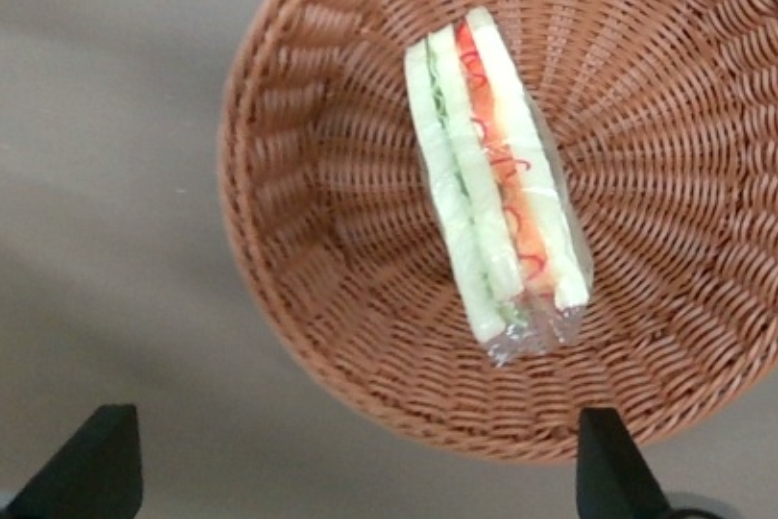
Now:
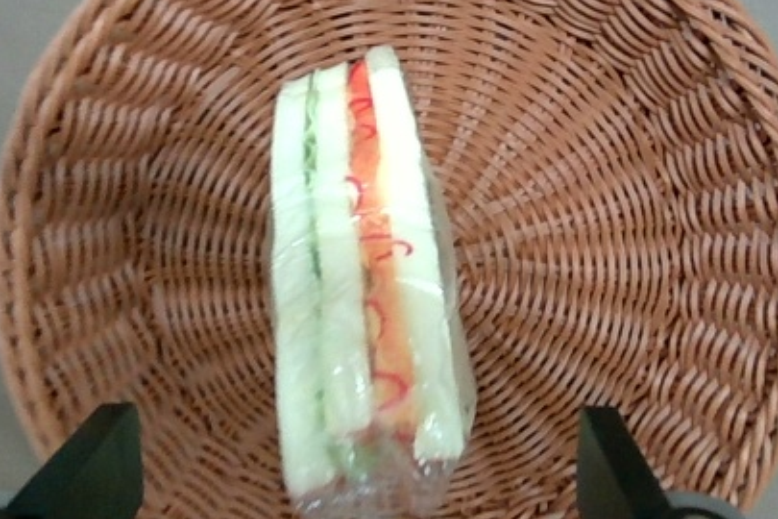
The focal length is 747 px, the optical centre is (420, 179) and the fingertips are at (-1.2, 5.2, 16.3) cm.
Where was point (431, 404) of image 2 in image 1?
[562, 271]
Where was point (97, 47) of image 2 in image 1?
[270, 52]
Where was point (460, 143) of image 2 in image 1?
[550, 69]
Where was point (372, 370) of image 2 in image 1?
[518, 254]
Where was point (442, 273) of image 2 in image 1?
[555, 179]
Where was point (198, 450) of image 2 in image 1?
[391, 329]
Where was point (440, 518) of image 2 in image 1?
[579, 352]
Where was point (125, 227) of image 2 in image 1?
[306, 176]
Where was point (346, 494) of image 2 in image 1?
[516, 337]
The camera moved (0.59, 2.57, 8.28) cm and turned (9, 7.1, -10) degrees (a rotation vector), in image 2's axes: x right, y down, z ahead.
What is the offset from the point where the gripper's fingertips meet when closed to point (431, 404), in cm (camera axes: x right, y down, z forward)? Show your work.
Same point in image 1: (562, 271)
Lens distortion: small, but the shift is too small to rely on once the turn is undone
Depth ~ 19.2 cm
Right of the camera = (x - centre x) * depth / focal length = (431 - 420) * 19.2 / 747 = 0.3 cm
Down from the camera = (y - centre y) * depth / focal length = (404 - 179) * 19.2 / 747 = 5.8 cm
Offset = (right, down, depth) - fingertips = (0.3, 5.8, 19.2) - (-1.2, 5.2, 16.3) = (1.5, 0.6, 2.9) cm
Would closing now pinch that exact spot? no
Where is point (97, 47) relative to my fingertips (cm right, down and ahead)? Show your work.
Same point in image 1: (270, 52)
Lens distortion: small
With the camera's turn undone = (270, 52) rotated by (-9, -7.1, 10) degrees = (189, 136)
Shift in x = 189 - 97 = 92 px
Pixels from centre = 189 - 420 = -231 px
Depth = (focal length * move right - pixels from centre * move ahead) / shift = (747 * 0.59 - (-231) * 8.28) / 92 = (440.73 - (-1912.68)) / 92 = 2353.41 / 92 = 25.6 cm
Right of the camera = (x - centre x) * depth / focal length = (97 - 420) * 25.6 / 747 = -11.1 cm
Down from the camera = (y - centre y) * depth / focal length = (47 - 179) * 25.6 / 747 = -4.5 cm
Offset = (right, down, depth) - fingertips = (-11.1, -4.5, 25.6) - (-1.2, 5.2, 16.3) = (-9.9, -9.7, 9.3) cm
Would closing now pinch that exact spot? no
